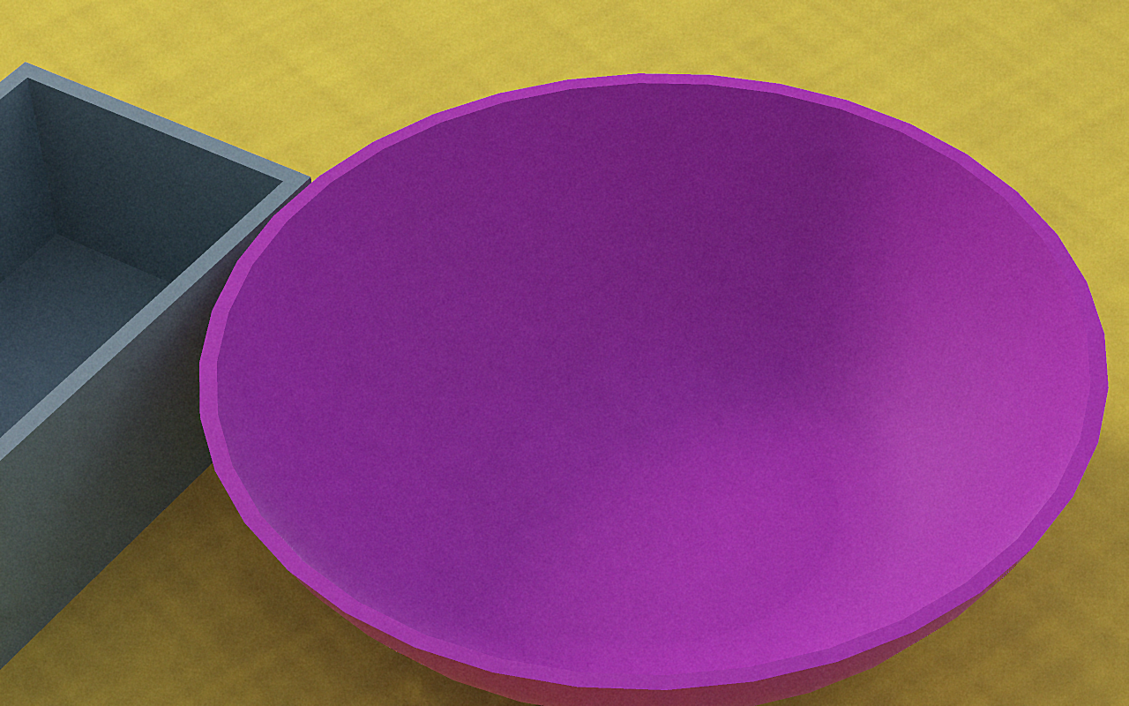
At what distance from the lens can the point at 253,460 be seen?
527 millimetres

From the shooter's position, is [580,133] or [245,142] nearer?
[580,133]

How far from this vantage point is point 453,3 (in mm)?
678

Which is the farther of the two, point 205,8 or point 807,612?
point 205,8

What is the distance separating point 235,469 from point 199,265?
0.053 meters

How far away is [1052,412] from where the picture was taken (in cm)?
53.0

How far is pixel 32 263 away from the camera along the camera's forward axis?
614 millimetres

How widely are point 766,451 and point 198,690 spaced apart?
0.112 meters

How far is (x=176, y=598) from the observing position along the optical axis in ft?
1.803

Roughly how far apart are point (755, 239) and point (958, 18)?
0.107 m

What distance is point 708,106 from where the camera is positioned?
58.5 cm

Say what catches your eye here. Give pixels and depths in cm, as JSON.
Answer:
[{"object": "bowl", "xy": [653, 389], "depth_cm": 57.9}]

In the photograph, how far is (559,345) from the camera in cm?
58.5

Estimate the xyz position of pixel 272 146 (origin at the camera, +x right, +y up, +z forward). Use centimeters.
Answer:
(-6.0, 4.3, 64.3)

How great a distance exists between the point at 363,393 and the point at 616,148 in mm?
69

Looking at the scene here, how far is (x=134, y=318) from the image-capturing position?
541 mm

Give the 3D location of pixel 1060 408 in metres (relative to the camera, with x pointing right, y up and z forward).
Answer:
(0.084, -0.009, 0.529)

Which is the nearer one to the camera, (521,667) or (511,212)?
(521,667)
